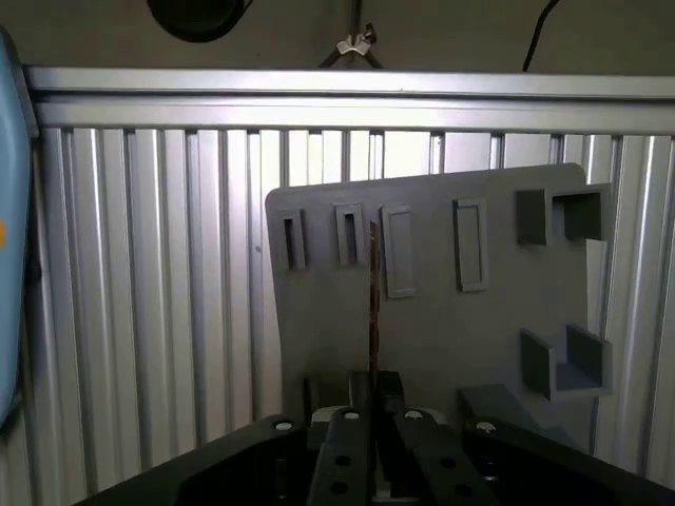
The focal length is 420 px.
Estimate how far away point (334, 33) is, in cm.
100.4
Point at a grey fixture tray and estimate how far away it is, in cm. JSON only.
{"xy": [483, 248], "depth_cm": 26.1}
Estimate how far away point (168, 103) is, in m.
0.26
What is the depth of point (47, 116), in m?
0.26
